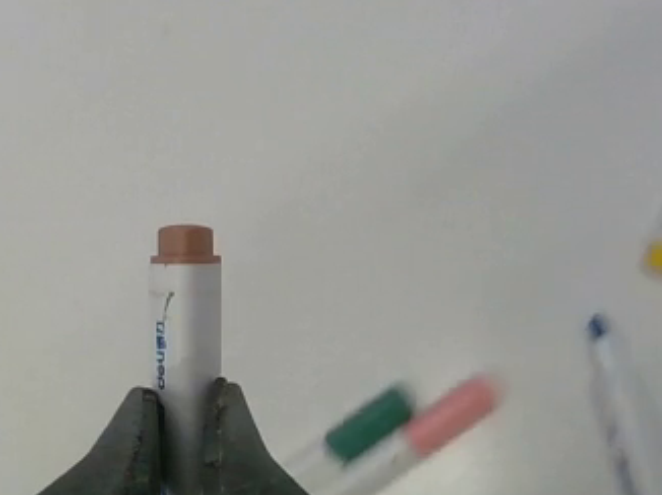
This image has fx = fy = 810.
Check whether the distance from the camera to the pink cap @ x=457, y=406 is below 100 mm.
no
please estimate depth for the green cap @ x=372, y=416
Report lengths in mm.
approx. 268 mm
Tell me the distance between the green cap @ x=372, y=416 and the white pen @ x=183, y=319. Report lengths in mm.
approx. 147 mm
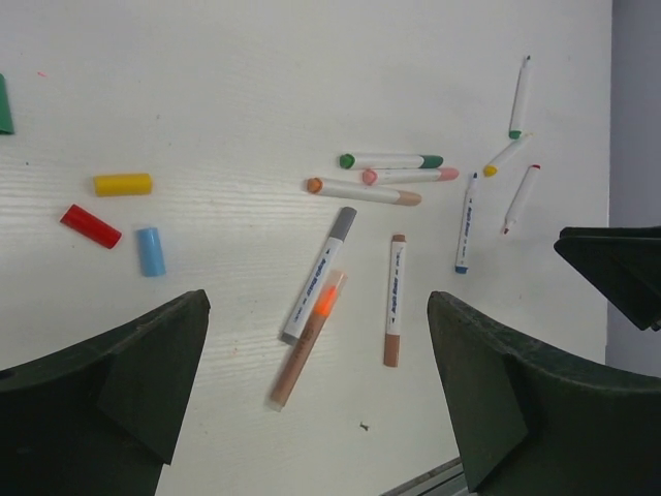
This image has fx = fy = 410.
Check whether the distance from the camera to pixel x=29, y=105 is below 96 mm.
no
please estimate depth for the white tabletop @ x=259, y=62
Report lengths in mm.
approx. 295 mm
Tell me the distance between the white tabletop @ x=259, y=62 and the orange pen @ x=307, y=342. Report lengths in mm.
approx. 214 mm
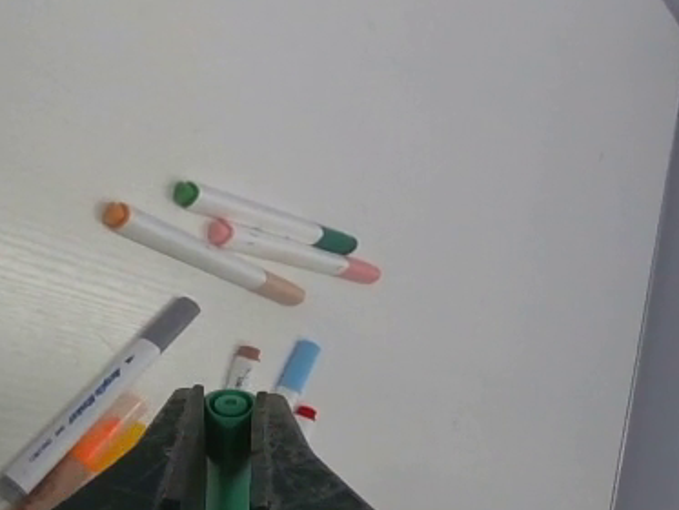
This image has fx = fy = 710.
Check whether the distance from the camera to the brown cap @ x=243, y=357 is below 740 mm.
yes
please estimate depth for the blue cap @ x=299, y=365
Report lengths in mm.
approx. 390 mm
Tell me the distance between the brown cap @ x=243, y=357 and the blue cap @ x=299, y=365. Report lengths in mm.
approx. 39 mm
